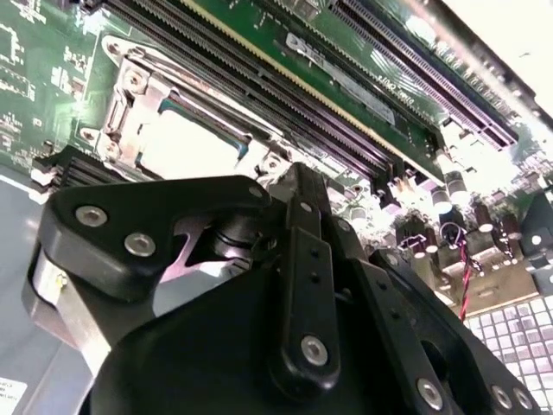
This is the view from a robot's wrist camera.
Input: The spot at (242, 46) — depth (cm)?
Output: Depth: 13.1 centimetres.
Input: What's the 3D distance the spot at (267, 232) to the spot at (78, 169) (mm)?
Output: approx 138 millimetres
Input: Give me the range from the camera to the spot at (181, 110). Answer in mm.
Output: Estimated at 151 millimetres.
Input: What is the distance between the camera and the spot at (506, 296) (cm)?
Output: 17.0 centimetres or so.
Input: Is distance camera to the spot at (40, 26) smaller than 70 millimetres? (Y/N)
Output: N
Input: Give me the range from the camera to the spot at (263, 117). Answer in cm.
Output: Approximately 15.1 centimetres.
